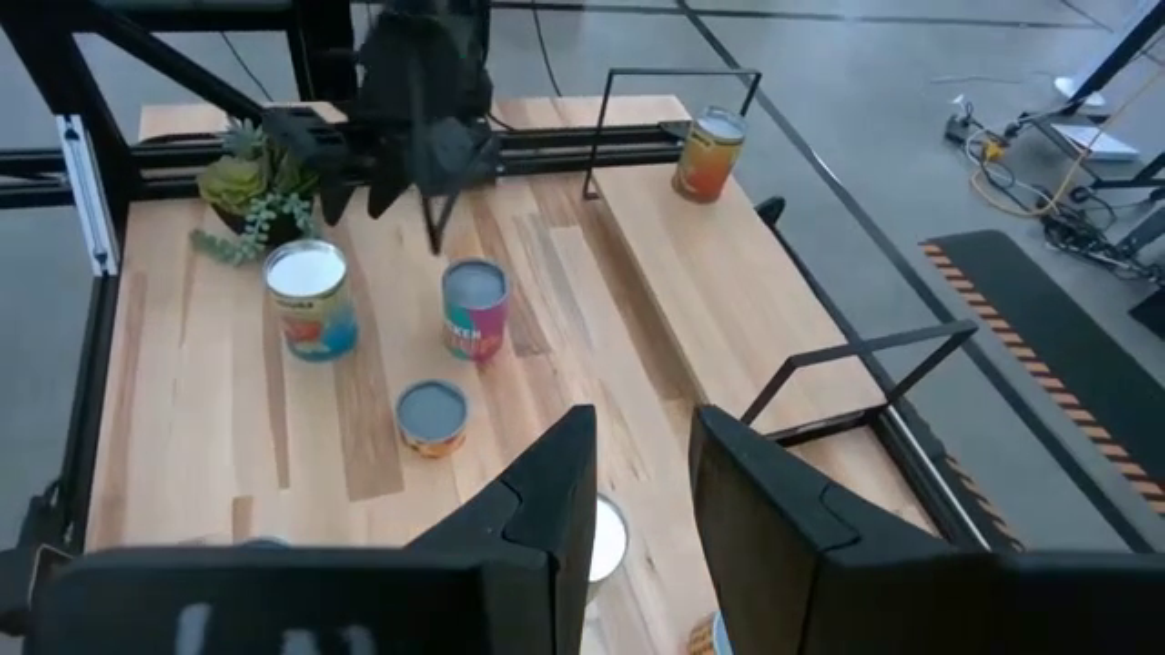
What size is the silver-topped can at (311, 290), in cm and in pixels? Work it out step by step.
Real span ≈ 11.5 cm
Edges: (295, 241), (333, 357)
Span in pixels = √((333 - 295)² + (357 - 241)²) = 122 px
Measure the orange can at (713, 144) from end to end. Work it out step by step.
Real span ≈ 11.6 cm
Edges: (695, 201), (724, 110)
Span in pixels = √((724 - 695)² + (201 - 110)²) = 96 px
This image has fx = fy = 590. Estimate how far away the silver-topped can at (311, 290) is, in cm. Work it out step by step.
Depth = focal length × real span / span in pixels = 590 × 11.5 / 122 = 55.6 cm
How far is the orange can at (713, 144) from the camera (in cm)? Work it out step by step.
Depth = focal length × real span / span in pixels = 590 × 11.6 / 96 = 71.3 cm
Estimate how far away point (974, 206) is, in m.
2.64
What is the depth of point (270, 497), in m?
0.49
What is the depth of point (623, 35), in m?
3.01
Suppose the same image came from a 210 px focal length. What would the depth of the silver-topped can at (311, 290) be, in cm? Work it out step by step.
Depth = focal length × real span / span in pixels = 210 × 11.5 / 122 = 19.8 cm
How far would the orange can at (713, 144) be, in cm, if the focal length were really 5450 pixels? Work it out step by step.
Depth = focal length × real span / span in pixels = 5450 × 11.6 / 96 = 658.5 cm
